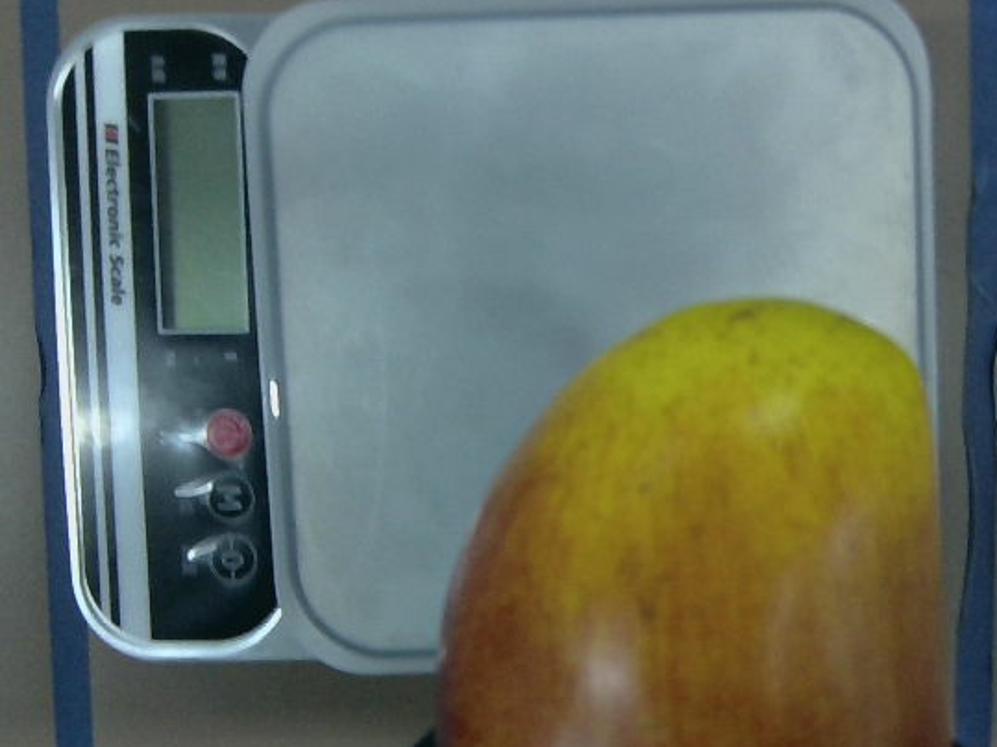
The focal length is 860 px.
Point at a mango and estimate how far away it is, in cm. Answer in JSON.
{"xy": [713, 588], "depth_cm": 10.2}
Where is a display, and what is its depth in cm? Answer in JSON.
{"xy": [193, 209], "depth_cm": 19.4}
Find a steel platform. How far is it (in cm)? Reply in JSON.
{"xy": [555, 237], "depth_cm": 18.1}
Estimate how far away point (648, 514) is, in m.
0.10
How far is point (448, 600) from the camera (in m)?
0.12
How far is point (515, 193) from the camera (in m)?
0.18
